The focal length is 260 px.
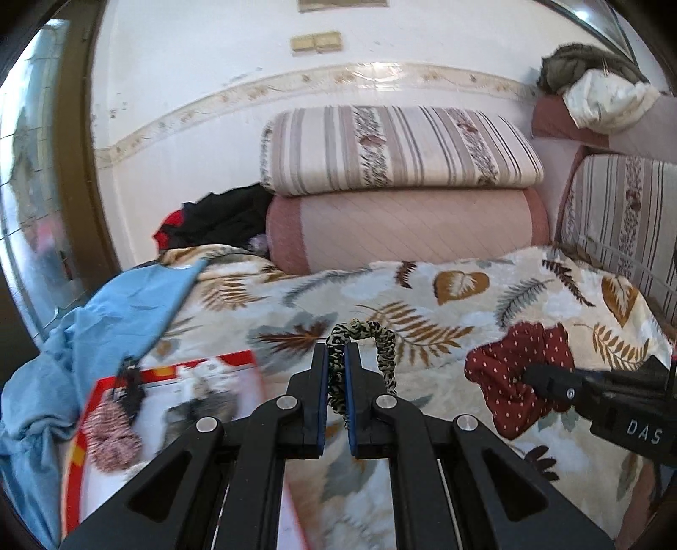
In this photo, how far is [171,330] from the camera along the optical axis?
41.1 centimetres

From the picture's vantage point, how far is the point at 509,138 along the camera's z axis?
0.53 meters

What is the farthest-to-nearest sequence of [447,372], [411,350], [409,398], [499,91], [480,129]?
[499,91] → [480,129] → [411,350] → [447,372] → [409,398]

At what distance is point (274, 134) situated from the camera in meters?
0.58

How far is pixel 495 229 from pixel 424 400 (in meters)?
0.52

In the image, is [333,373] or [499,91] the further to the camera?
[499,91]

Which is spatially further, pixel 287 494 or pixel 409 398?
pixel 409 398

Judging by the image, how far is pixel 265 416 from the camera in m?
0.07

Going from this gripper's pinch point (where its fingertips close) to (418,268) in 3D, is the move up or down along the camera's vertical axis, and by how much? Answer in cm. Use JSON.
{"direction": "up", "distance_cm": 6.8}

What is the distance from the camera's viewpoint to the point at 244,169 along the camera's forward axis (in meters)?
0.81

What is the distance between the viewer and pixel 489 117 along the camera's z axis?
1.867 ft

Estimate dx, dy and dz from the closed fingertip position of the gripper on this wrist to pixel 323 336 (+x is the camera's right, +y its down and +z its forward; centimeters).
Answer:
(-1.9, 4.3, 24.6)

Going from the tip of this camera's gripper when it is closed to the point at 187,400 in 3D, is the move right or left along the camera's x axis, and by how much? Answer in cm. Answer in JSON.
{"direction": "left", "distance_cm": 15.1}

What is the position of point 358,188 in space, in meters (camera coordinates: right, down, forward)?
(0.051, -0.225, 0.590)

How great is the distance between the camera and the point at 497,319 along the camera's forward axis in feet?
1.17

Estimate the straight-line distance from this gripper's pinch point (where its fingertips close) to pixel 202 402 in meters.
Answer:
0.16

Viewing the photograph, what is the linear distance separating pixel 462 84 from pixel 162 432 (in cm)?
116.5

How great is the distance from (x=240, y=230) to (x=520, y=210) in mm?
787

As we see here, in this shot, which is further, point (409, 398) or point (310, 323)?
point (310, 323)

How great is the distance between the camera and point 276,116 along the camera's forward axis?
611 millimetres

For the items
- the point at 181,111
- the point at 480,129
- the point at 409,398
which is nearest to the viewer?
the point at 409,398

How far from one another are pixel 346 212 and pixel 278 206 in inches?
7.40

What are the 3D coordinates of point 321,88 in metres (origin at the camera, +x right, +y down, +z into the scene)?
(-0.051, -0.646, 0.685)

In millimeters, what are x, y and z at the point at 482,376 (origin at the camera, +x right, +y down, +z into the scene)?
(89, 56, 133)

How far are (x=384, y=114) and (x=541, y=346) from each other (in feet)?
2.27

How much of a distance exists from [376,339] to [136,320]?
1.755 ft

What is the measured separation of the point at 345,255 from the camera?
2.028ft
